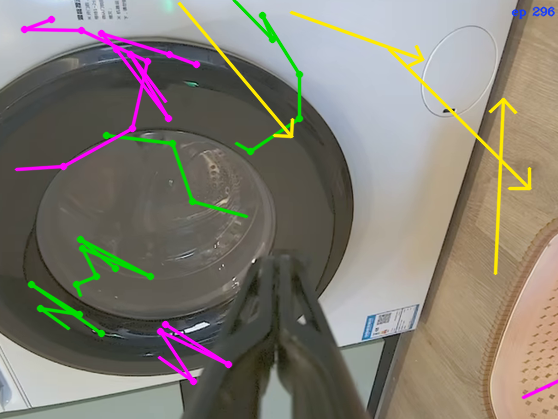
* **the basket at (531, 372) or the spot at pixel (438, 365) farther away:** the spot at pixel (438, 365)
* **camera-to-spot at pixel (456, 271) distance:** 736 millimeters
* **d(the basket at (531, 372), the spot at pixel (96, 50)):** 571 millimeters
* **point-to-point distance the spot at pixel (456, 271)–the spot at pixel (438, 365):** 212 millimeters
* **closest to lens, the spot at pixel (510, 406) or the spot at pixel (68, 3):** the spot at pixel (68, 3)
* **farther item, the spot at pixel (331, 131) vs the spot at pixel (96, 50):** the spot at pixel (331, 131)
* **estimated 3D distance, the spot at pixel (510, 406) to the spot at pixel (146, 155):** 507 millimeters
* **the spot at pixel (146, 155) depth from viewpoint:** 504 millimeters
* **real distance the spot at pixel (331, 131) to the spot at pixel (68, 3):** 301 millimeters
